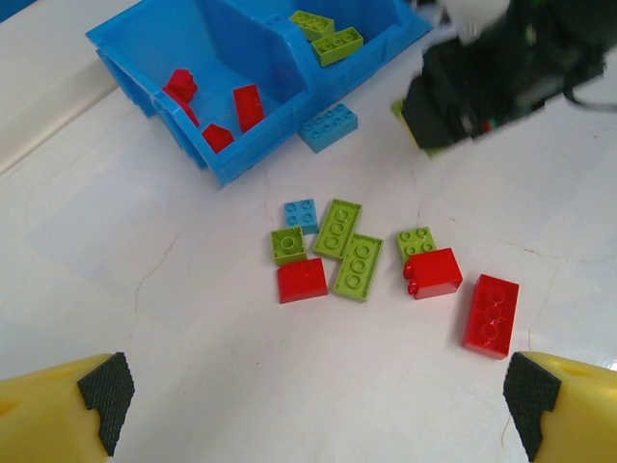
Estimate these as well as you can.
Which side of the red rectangular plastic brick located at (494,306) is the lime square brick located at (287,240) on, left or right?
1: right
2: left

2

If a horizontal line sweeps down the photo from its top edge, which would it touch first, the long lime brick located at (343,214) or the red rectangular plastic brick located at (494,306)?
1: the red rectangular plastic brick
2: the long lime brick

2

To bring the red rectangular plastic brick located at (494,306) into the middle of the view after focusing on the lime square brick located at (287,240), should I tell the operator to pan left or right?
1: left
2: right

2

